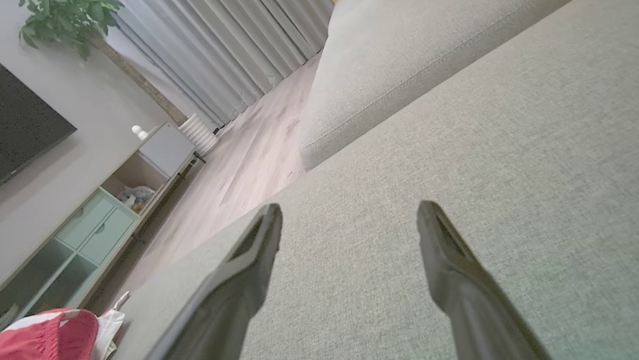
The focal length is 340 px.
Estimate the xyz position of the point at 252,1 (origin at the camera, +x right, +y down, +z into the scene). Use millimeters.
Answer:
(-660, -1785, 3423)

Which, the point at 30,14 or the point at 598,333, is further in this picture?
the point at 30,14

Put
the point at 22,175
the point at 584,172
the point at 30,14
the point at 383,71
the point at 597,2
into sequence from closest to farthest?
the point at 584,172 → the point at 597,2 → the point at 383,71 → the point at 22,175 → the point at 30,14

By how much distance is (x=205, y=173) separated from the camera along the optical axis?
9.385 feet

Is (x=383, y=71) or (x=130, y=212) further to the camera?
(x=130, y=212)

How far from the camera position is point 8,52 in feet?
8.554

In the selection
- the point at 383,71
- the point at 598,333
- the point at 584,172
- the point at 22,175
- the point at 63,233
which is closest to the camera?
the point at 598,333

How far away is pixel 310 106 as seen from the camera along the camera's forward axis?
76.0 cm

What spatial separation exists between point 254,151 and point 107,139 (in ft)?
4.812

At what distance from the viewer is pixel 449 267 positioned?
7.5cm

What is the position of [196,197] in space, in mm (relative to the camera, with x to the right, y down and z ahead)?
(-891, 125, 2512)

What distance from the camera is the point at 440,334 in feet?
0.535

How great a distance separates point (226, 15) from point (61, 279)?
2759 millimetres

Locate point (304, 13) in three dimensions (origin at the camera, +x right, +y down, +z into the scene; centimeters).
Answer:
(-14.5, -168.3, 343.4)

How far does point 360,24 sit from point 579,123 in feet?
3.010

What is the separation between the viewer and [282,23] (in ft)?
11.506

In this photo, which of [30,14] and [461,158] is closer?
[461,158]

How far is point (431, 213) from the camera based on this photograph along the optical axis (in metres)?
0.094

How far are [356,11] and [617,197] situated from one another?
1287mm

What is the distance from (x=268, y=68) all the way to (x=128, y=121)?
58.64 inches

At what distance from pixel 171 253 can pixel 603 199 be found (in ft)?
6.713

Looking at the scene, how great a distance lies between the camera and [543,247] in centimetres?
15.8

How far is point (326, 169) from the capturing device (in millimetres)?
415
